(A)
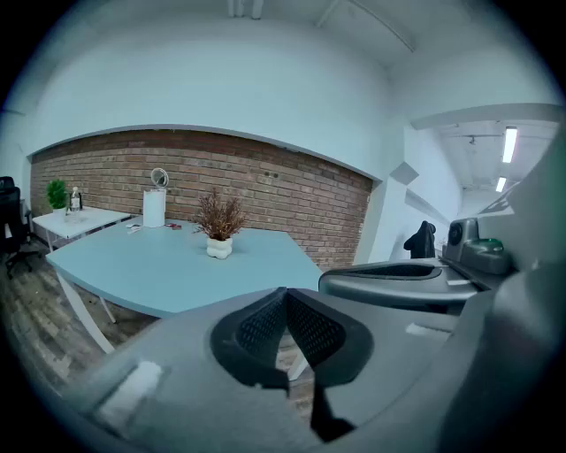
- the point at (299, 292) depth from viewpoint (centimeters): 9.6
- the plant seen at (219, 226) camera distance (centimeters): 45.3
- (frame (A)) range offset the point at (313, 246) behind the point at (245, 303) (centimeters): 115.8
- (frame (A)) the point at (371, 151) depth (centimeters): 103.5
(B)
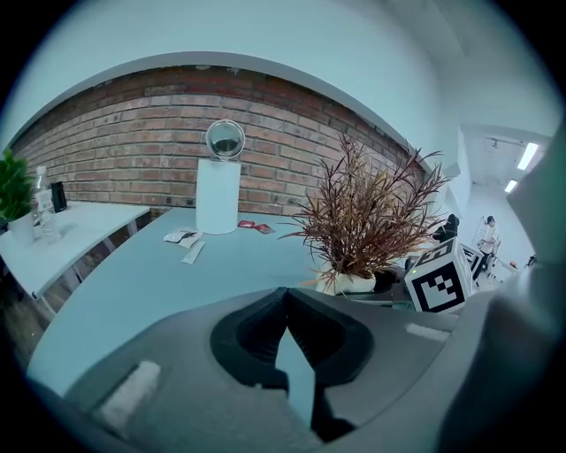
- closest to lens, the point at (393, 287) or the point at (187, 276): point at (393, 287)
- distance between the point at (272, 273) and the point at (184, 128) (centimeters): 66.9
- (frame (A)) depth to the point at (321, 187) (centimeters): 111.9
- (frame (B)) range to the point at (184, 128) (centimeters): 41.9
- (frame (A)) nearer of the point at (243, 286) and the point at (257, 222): point at (243, 286)
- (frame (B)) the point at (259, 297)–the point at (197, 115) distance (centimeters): 70.6
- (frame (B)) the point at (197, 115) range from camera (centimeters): 41.7
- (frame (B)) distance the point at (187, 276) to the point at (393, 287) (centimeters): 34.4
